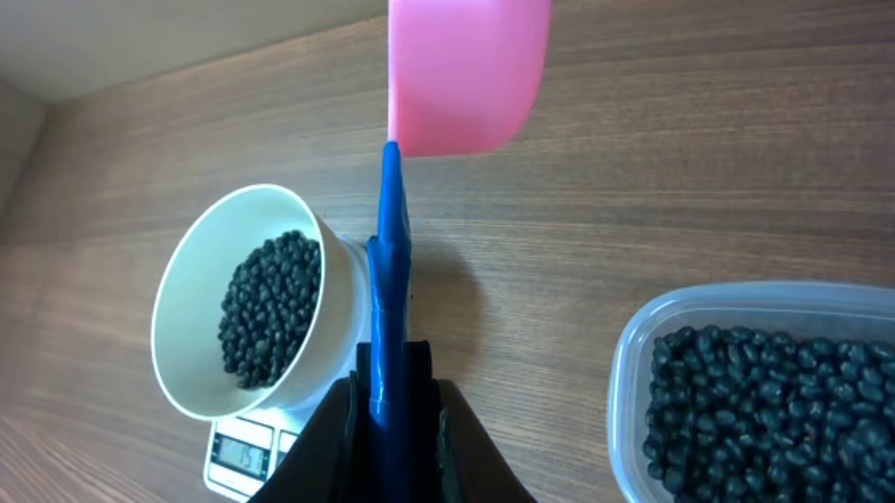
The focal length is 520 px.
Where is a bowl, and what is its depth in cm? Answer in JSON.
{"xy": [262, 209], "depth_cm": 41.1}
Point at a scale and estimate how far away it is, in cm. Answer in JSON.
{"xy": [251, 441], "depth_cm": 40.9}
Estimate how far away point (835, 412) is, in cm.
23.3
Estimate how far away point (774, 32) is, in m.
0.333
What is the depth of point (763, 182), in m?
0.306
